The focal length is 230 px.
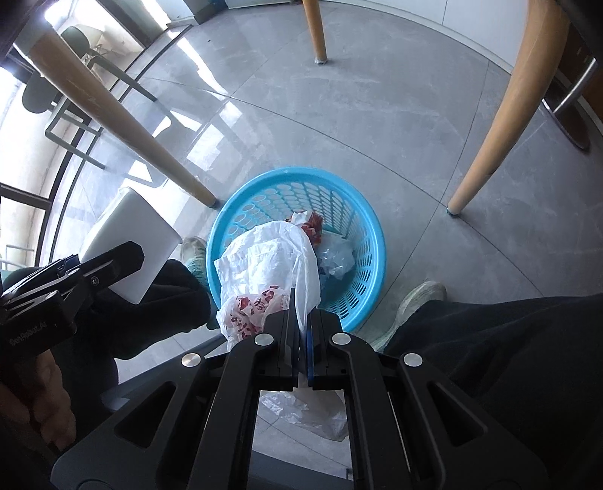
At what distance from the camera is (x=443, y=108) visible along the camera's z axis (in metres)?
0.55

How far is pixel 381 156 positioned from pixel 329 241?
0.28 m

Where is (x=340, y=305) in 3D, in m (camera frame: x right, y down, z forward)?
(0.073, 0.124, 0.413)

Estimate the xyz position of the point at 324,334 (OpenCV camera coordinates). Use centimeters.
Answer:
(1.0, 3.8, 8.7)

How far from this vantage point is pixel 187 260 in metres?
0.57

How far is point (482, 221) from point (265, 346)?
0.65m

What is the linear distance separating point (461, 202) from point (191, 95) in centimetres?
105.1

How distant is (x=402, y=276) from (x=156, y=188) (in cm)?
85.3

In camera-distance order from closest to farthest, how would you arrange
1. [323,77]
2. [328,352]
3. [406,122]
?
[328,352]
[406,122]
[323,77]

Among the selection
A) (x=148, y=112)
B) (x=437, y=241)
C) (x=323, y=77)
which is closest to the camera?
(x=437, y=241)

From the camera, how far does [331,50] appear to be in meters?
0.67

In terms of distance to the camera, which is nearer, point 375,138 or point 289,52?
point 375,138

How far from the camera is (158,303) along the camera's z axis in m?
0.34

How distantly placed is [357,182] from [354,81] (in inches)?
14.94

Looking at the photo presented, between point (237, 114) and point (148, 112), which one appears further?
point (148, 112)

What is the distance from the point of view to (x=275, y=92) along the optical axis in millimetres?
678

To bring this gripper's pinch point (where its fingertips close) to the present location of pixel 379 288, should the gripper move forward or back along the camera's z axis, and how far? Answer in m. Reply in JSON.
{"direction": "forward", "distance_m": 0.159}

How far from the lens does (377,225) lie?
0.30 metres

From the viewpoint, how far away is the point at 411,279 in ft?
1.66

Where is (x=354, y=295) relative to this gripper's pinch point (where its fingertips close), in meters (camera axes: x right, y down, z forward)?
(0.088, 0.059, 0.240)

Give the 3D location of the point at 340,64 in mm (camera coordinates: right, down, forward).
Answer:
(141, -617, 647)

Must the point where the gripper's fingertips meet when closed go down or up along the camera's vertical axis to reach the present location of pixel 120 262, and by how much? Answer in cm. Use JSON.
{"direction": "up", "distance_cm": 2.3}

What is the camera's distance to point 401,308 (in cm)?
48.3

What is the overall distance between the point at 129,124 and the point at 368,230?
15.77 inches

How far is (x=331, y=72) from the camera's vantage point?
648 mm

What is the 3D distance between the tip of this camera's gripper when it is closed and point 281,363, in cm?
5.7
